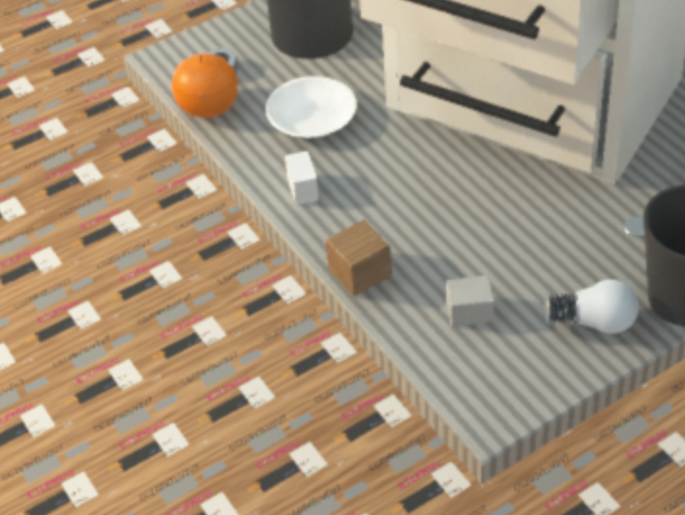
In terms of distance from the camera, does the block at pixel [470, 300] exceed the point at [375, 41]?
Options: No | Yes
No
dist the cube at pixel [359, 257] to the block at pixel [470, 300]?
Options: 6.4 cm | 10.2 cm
10.2 cm
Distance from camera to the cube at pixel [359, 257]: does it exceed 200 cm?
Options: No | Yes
No
